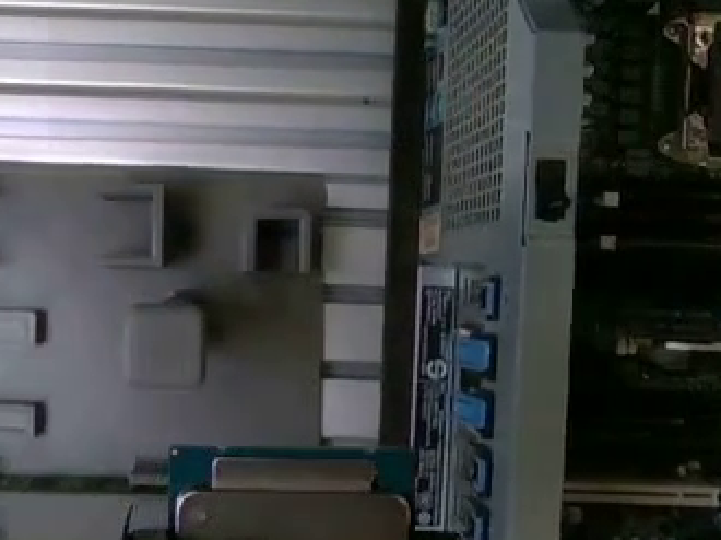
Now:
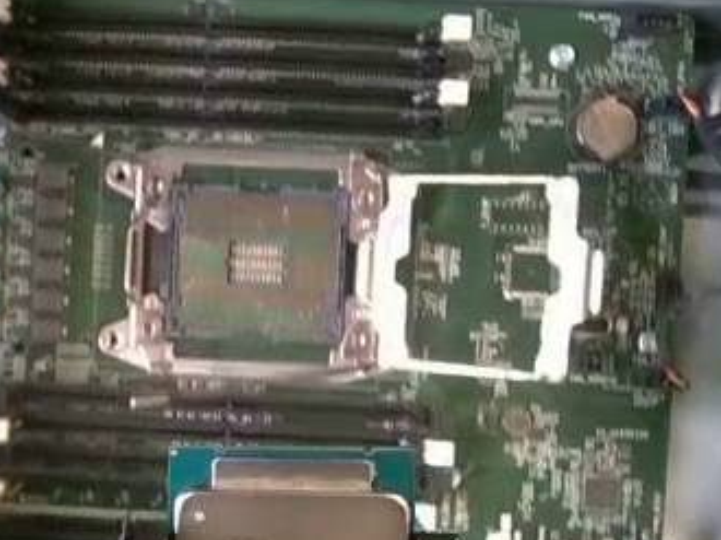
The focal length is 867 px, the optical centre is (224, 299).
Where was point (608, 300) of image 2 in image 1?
out of view
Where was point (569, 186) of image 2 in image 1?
out of view
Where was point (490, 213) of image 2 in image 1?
out of view
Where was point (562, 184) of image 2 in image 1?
out of view
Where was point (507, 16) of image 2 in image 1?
out of view
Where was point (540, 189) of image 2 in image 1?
out of view
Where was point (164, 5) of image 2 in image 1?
out of view
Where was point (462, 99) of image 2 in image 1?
out of view
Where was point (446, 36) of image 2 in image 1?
out of view
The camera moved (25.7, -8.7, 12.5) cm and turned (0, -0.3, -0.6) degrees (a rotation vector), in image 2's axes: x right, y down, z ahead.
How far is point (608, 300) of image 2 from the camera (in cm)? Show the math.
Match in image 1: out of view, so can't triangulate
Depth by eye ≈ 29.3 cm
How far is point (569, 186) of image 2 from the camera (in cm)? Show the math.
Match in image 1: out of view, so can't triangulate
Depth by eye ≈ 26.0 cm
